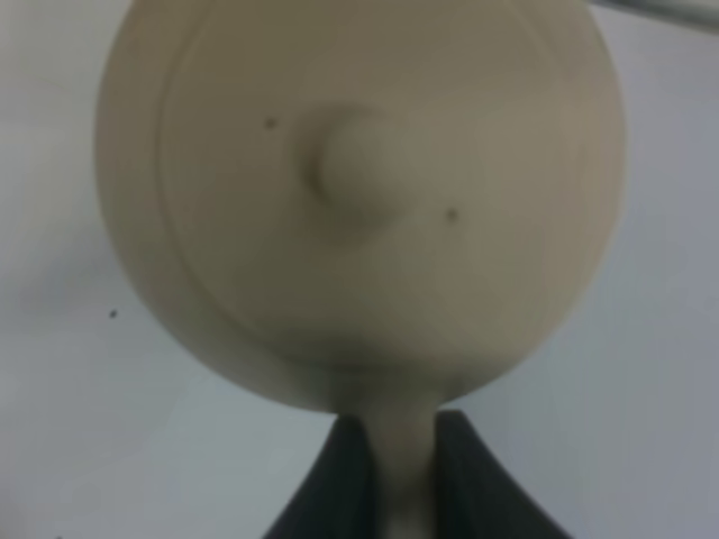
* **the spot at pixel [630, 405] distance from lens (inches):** 16.4
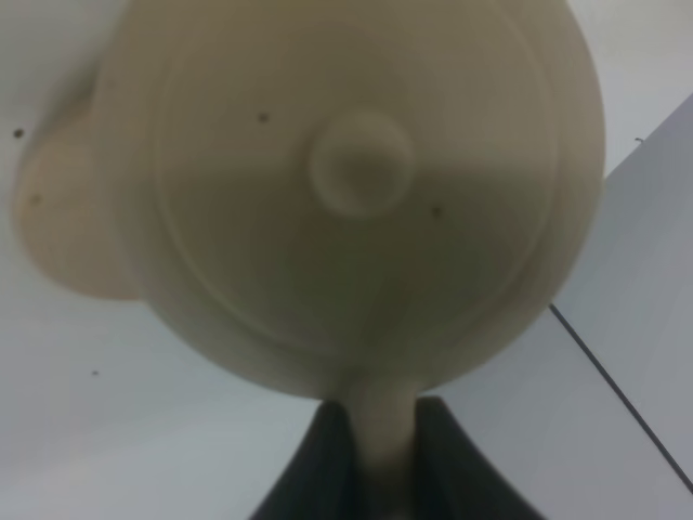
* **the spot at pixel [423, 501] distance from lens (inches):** 3.8
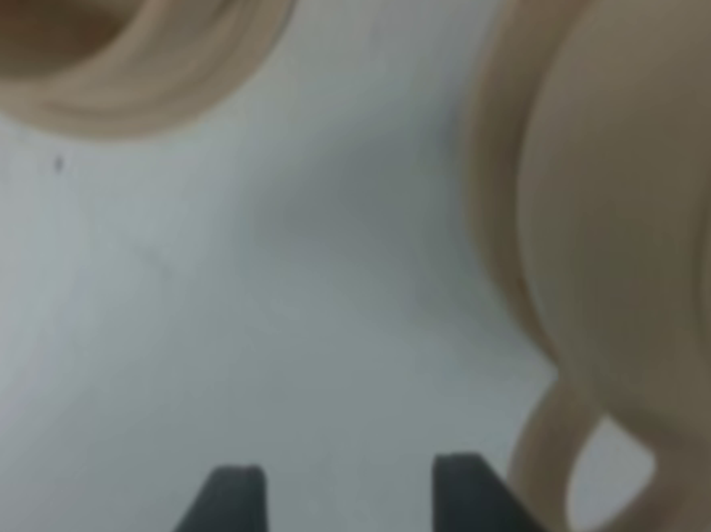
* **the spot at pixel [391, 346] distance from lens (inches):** 7.5
